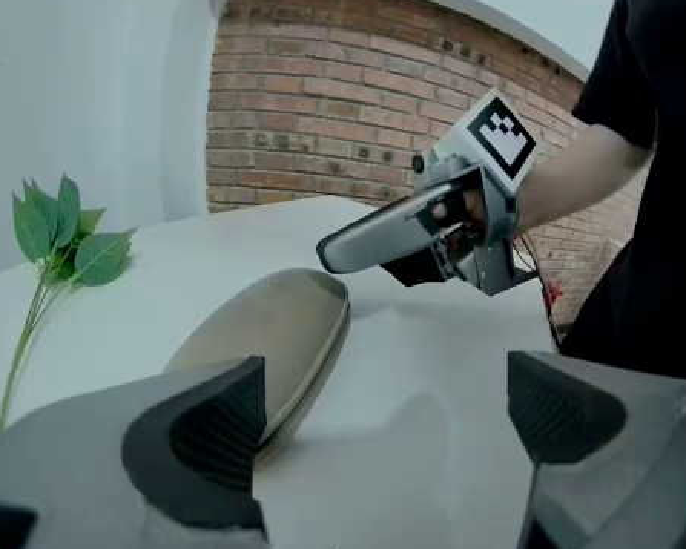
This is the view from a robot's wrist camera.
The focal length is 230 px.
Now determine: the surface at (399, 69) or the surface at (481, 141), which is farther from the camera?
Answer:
The surface at (399, 69)
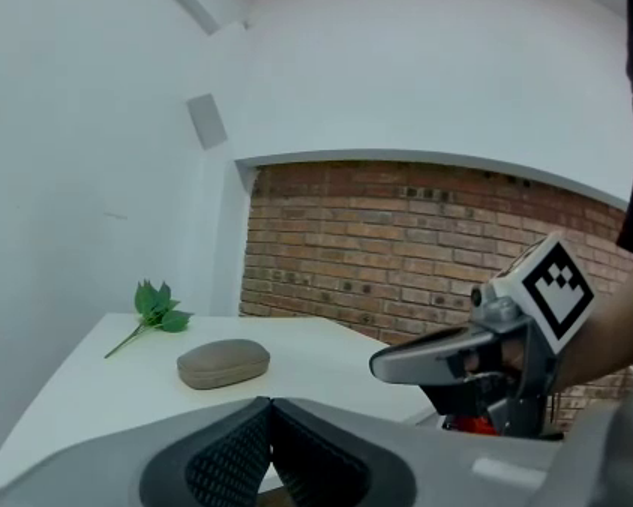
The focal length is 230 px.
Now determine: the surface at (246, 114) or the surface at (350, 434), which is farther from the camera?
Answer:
The surface at (246, 114)
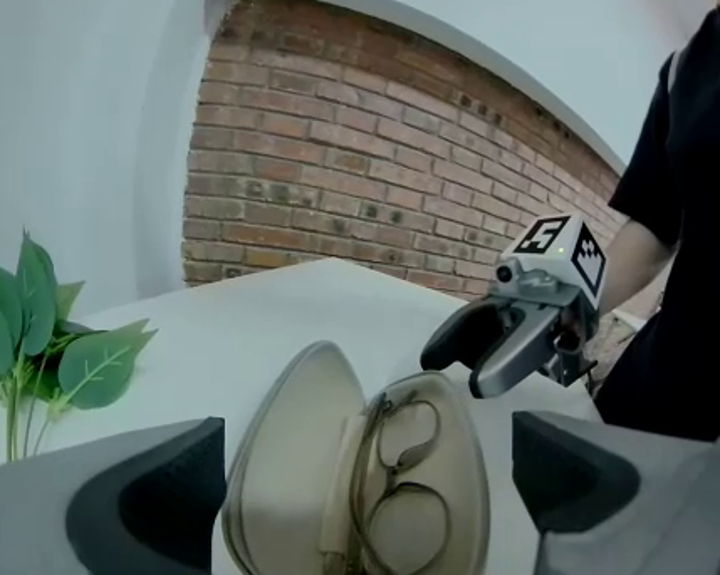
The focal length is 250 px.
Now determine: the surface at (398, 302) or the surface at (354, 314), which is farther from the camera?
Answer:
The surface at (398, 302)
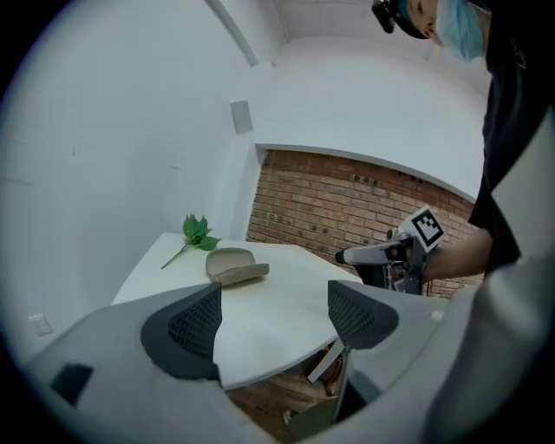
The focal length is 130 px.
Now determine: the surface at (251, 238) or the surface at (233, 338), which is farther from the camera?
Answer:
The surface at (251, 238)
